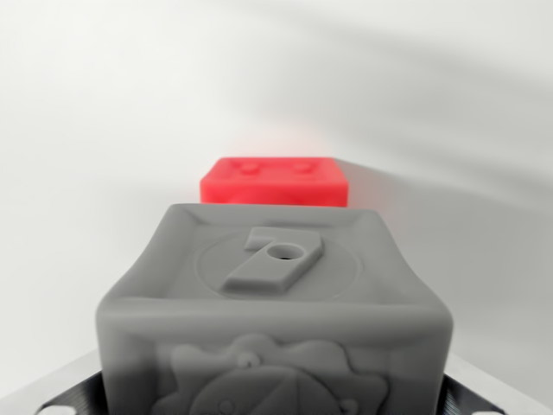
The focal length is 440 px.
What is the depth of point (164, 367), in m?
0.07
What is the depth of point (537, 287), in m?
0.23
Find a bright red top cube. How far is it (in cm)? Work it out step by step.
Pixel: (251, 181)
Edge pixels: (203, 178), (346, 182)
Apparent size = √((346 − 203)² + (182 − 178)²) = 143 px
True size ≈ 5.3 cm
Depth = focal length × true size / apparent size = 440 × 5.3 / 143 = 16.3 cm
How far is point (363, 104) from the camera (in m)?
0.20
